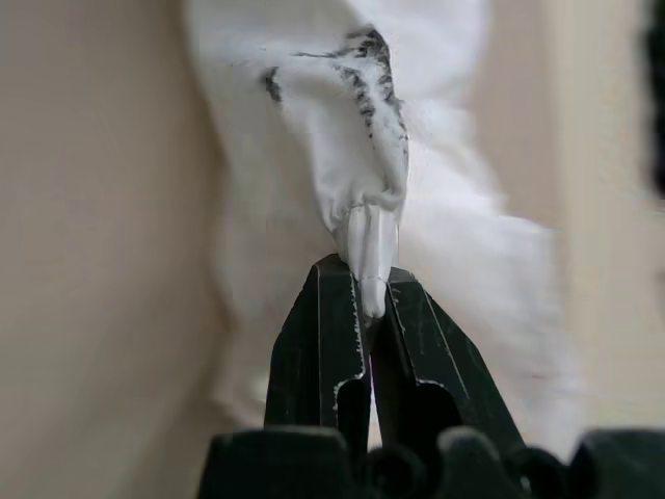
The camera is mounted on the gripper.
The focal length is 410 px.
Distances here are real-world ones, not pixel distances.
The distance separating the point at (x=312, y=127) and the point at (x=225, y=471) is roughly 6.3 centimeters.
The distance separating the point at (x=363, y=70) and the point at (x=397, y=330) is roughly 4.9 centimeters.
The distance separating the point at (x=458, y=369) and the point at (x=342, y=141) is roughly 4.7 centimeters.
The depth at the point at (x=421, y=347) is 6.5 centimeters.
Checking the point at (x=363, y=70) against the point at (x=225, y=471), the one with less depth is the point at (x=225, y=471).
